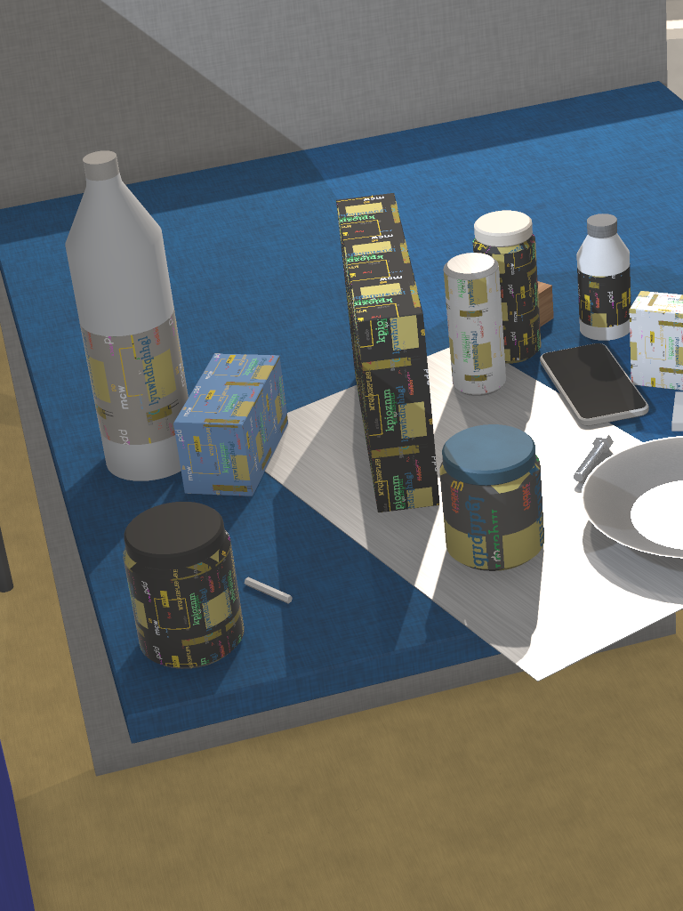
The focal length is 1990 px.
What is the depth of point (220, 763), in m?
2.936
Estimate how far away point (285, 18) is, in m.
2.454
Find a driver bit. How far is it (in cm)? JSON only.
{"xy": [268, 590], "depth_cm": 169.7}
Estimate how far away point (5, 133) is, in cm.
243.2
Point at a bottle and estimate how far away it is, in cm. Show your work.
Position in the image: (604, 280)
Edges: (602, 213), (605, 340)
Size in the image = √((605 − 602)² + (340 − 213)²) = 127 px
Physical size ≈ 12.9 cm
Depth = focal length × physical size ÷ size in the image = 1990 × 12.9 ÷ 127 = 202.1 cm
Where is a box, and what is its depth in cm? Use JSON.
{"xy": [389, 353], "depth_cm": 170.9}
